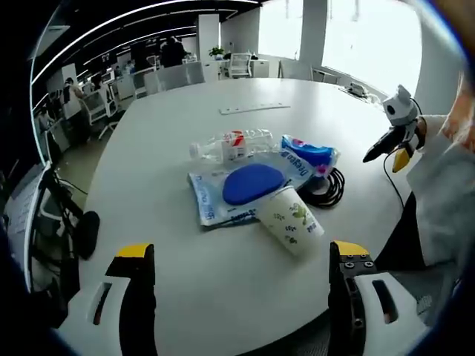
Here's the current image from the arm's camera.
Looking at this photo, what's the depth of the blue disc? [m] Tell me briefly. Answer: About 0.272 m.
Depth to the puffy blue packet seen at (322, 157), please. [m] Tell me briefly. Answer: Roughly 0.278 m.
Now find how far the blue disc seen at (253, 181) is from the paper cup seen at (284, 213). [m] Answer in a sentence. Answer: It comes to 0.101 m.
